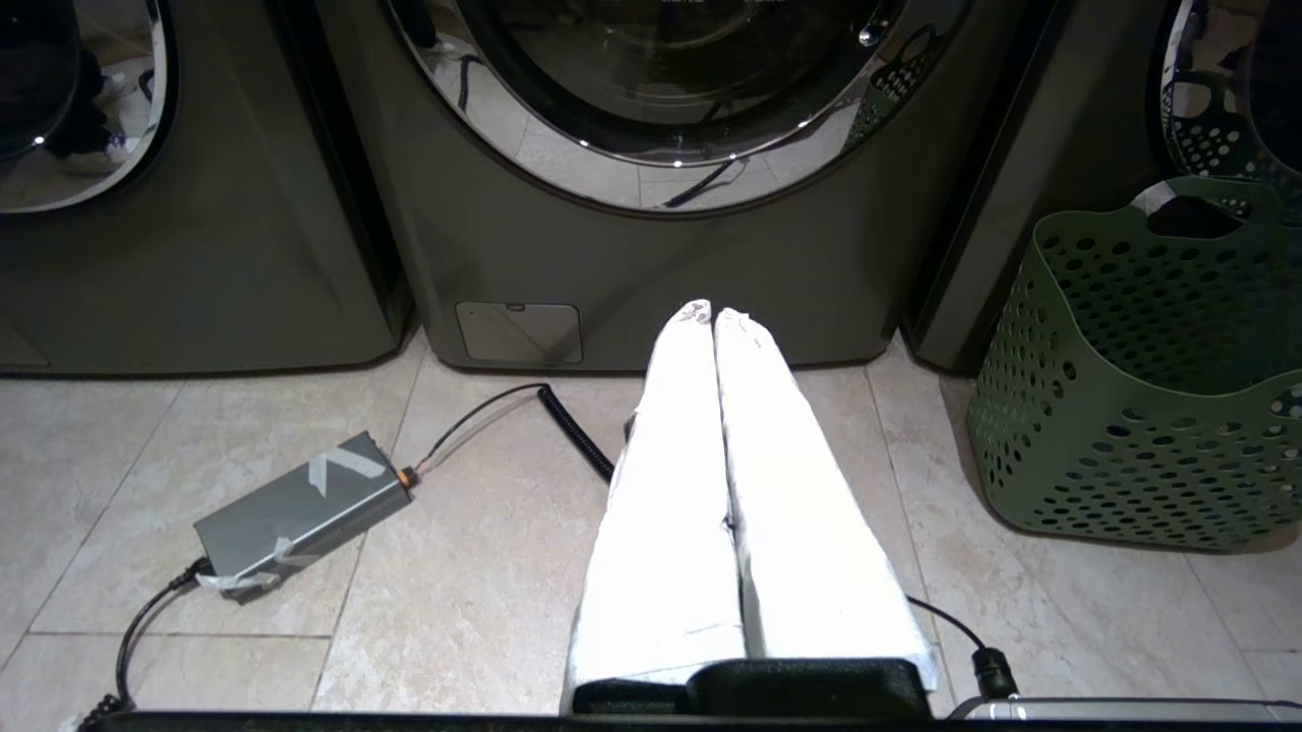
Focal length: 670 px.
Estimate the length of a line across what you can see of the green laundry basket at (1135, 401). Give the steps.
Real size ~ 38.7 cm
Opposite edges: (1135, 199), (1135, 541)
Apparent size = 541 - 199 = 342 px
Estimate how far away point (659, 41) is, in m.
0.62
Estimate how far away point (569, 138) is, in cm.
67.3
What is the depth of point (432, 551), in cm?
78.7
